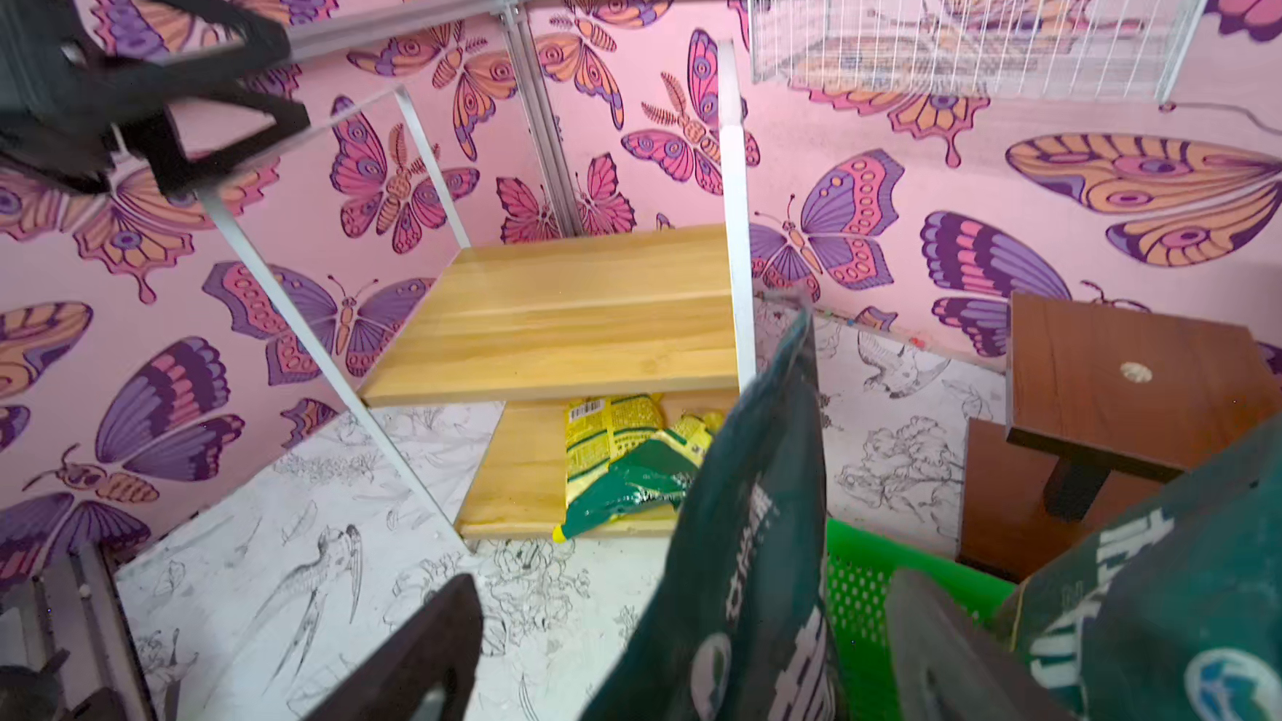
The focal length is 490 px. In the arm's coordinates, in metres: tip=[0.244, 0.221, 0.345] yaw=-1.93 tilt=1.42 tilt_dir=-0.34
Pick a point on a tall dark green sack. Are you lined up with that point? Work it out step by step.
Tall dark green sack: pixel (1211, 627)
Going straight down, the gripper lands at: (689, 603)
Error right in the picture ~ 0.120 m
Error up in the picture ~ 0.009 m (measured in the arm's xy plane; from this camera angle, the point appears below the landing spot)
Picture right, in the arm's axes = (cos(yaw), sin(yaw)) = (cos(-1.93), sin(-1.93)) = (-0.352, -0.936)
Picture up, in the arm's axes = (-sin(yaw), cos(yaw)) = (0.936, -0.352)
Move = error right * picture right + error up * picture up = 0.120 * (-0.352, -0.936) + 0.009 * (0.936, -0.352) = (-0.034, -0.115) m
Target = tip + move = (0.244, 0.221) + (-0.034, -0.115) = (0.210, 0.106) m
Distance to move = sqrt((-0.034)**2 + (-0.115)**2) = 0.120 m
Lined up (within 0.02 m)? 0.120 >= 0.02, so no
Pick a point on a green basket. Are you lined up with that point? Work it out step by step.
Green basket: pixel (866, 557)
Going straight down, the gripper lands at: (689, 603)
Error right in the picture ~ 0.101 m
Error up in the picture ~ 0.155 m
Picture right, in the arm's axes = (cos(yaw), sin(yaw)) = (cos(-1.93), sin(-1.93)) = (-0.352, -0.936)
Picture up, in the arm's axes = (-sin(yaw), cos(yaw)) = (0.936, -0.352)
Move = error right * picture right + error up * picture up = 0.101 * (-0.352, -0.936) + 0.155 * (0.936, -0.352) = (0.110, -0.149) m
Target = tip + move = (0.244, 0.221) + (0.110, -0.149) = (0.354, 0.072) m
Distance to move = sqrt(0.110**2 + (-0.149)**2) = 0.185 m
Lined up (within 0.02 m)? 0.185 >= 0.02, so no
